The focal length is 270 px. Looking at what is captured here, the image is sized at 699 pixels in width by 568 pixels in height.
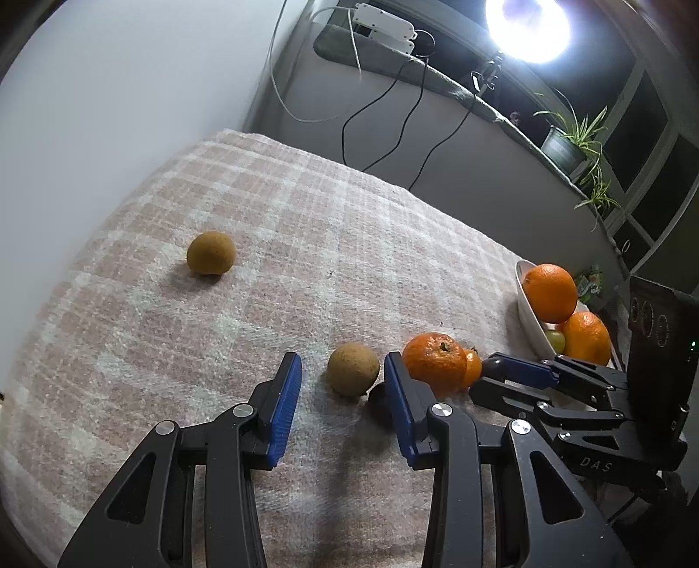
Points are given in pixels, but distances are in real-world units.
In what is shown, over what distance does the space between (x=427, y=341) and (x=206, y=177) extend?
209 mm

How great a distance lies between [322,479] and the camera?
94mm

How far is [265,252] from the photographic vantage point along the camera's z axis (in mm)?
166

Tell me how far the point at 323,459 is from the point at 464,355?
0.304ft

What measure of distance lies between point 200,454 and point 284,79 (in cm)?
60.4

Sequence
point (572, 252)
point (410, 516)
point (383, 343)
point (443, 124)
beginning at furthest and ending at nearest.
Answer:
point (572, 252), point (443, 124), point (383, 343), point (410, 516)

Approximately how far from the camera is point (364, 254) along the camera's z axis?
0.207 meters

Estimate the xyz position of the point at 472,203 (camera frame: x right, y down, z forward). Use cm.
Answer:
(33.2, -22.6, 61.4)

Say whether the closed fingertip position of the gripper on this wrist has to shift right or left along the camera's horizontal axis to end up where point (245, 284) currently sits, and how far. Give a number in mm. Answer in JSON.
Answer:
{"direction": "left", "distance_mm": 55}

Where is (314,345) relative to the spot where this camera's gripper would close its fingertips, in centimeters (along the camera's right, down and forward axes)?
(-1.5, -0.6, 0.7)

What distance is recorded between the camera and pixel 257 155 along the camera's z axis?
240 mm

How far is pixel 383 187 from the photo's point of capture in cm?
30.1

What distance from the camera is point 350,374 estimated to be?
0.118 meters

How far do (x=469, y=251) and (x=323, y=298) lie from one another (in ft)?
0.711

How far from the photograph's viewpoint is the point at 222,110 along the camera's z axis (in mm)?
276

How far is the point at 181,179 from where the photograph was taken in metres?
0.177

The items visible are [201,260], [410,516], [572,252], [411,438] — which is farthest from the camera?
[572,252]

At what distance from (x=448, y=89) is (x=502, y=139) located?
7.08 inches

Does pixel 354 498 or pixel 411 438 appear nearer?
pixel 411 438

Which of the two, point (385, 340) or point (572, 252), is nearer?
point (385, 340)

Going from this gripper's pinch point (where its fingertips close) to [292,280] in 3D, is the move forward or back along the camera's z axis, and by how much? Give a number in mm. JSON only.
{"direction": "forward", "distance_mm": 30}

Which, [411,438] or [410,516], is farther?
[410,516]

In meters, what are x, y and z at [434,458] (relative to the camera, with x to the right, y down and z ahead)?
(0.027, 0.051, 0.066)

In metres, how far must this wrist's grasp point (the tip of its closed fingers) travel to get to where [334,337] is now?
0.019

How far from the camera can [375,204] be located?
26.8 cm

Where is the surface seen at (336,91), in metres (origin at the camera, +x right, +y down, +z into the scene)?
(-0.016, -0.398, 0.429)

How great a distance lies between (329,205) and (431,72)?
44.2cm
